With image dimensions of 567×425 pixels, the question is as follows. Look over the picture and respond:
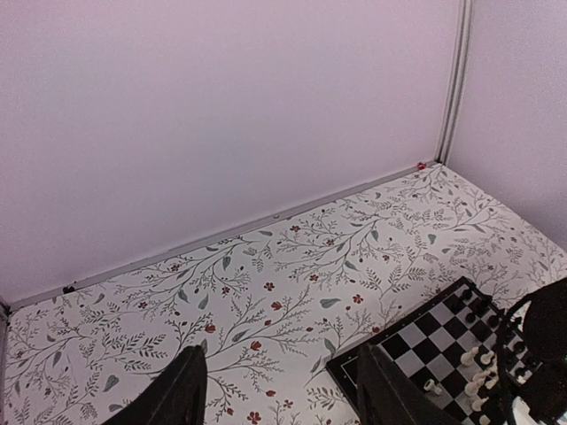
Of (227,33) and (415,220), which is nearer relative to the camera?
(227,33)

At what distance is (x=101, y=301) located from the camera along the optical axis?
0.446 m

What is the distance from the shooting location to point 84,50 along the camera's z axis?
0.319 metres

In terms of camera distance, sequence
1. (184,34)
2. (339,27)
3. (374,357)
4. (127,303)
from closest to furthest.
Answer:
(374,357) < (184,34) < (127,303) < (339,27)

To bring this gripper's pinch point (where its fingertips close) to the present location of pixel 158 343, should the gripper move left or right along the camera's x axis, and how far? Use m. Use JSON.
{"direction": "left", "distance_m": 0.181}

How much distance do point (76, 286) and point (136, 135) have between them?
1.034 ft

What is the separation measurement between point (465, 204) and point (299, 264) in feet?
1.415

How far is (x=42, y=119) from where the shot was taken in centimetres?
33.4

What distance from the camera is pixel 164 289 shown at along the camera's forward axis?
0.473 m

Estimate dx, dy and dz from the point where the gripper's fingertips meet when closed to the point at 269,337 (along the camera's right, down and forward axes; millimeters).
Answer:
(-16, 131, 307)

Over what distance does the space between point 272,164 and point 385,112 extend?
29.5cm

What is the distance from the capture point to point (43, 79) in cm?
30.7

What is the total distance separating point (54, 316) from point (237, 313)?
0.341 m

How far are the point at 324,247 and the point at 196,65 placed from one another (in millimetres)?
376

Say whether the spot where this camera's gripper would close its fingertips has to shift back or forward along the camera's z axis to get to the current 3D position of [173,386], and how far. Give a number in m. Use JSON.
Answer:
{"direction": "back", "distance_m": 0.027}

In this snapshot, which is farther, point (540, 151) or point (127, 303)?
point (540, 151)

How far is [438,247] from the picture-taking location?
522 mm

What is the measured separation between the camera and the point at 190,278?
0.490 metres

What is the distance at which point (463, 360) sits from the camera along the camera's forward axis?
321mm

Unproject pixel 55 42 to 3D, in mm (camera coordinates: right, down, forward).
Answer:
(-308, -228, 290)

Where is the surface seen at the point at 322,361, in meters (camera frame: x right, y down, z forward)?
(0.055, 0.205, 0.368)

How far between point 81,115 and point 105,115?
0.038 m

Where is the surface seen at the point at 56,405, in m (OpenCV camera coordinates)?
(-0.326, 0.285, 0.289)

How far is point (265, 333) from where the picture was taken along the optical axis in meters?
0.408

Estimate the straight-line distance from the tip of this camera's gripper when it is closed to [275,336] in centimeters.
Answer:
33.5

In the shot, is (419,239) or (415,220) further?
(415,220)

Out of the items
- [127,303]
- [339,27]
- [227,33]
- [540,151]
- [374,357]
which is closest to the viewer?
[374,357]
